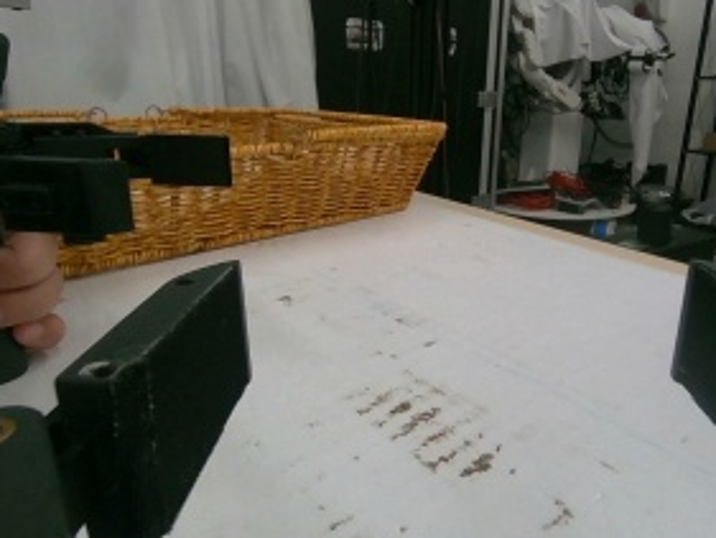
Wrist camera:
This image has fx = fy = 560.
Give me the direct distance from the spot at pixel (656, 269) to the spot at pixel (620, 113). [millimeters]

2732 millimeters.

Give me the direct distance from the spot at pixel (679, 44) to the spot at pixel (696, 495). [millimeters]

3159 millimeters.

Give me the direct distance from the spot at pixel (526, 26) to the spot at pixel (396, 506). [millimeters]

2689 millimeters.

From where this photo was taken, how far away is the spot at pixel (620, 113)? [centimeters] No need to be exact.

272 centimeters.

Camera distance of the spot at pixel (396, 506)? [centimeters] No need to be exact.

18 centimeters.

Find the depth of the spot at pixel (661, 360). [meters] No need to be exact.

0.26 meters.

